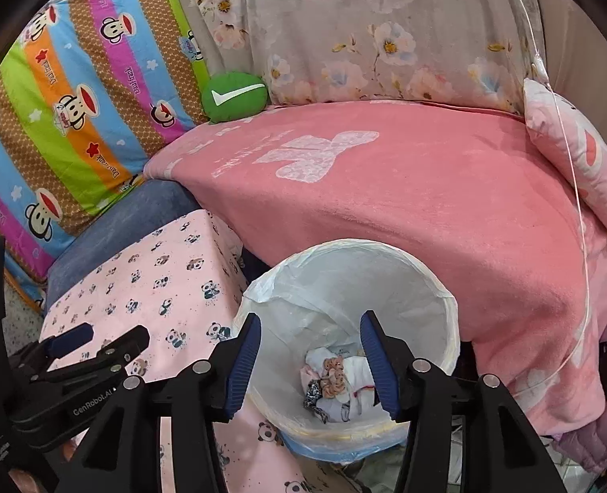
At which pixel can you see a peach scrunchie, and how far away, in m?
(332, 375), 0.357 m

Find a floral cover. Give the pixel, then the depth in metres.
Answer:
(369, 52), 0.663 metres

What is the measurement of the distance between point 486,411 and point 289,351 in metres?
0.351

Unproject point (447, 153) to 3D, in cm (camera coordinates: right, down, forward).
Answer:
(28.0, -18.6, 40.2)

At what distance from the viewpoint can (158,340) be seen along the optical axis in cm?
28.8

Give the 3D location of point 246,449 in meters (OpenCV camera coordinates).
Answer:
(-0.056, 0.188, 0.169)

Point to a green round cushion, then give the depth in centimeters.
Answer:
(234,96), 105.5 centimeters

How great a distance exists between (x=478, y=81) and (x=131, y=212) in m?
1.256

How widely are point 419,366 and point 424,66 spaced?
905 mm

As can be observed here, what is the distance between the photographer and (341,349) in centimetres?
43.4

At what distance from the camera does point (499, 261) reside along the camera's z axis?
0.741ft

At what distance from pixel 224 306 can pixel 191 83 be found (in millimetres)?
1242

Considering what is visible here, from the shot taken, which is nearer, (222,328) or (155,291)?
(222,328)

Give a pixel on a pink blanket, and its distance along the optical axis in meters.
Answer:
[409, 199], 0.329 meters

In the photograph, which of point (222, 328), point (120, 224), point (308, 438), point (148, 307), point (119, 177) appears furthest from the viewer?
point (119, 177)

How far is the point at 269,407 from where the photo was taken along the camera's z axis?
19.1 cm

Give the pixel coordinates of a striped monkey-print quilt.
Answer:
(70,111)

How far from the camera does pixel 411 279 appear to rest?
0.287m

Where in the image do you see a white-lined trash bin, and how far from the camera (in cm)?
(445,323), 21.7 cm

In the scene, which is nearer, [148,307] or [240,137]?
[148,307]

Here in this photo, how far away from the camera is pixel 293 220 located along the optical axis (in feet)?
1.439

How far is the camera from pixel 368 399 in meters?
0.321

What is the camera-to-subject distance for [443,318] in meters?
0.225
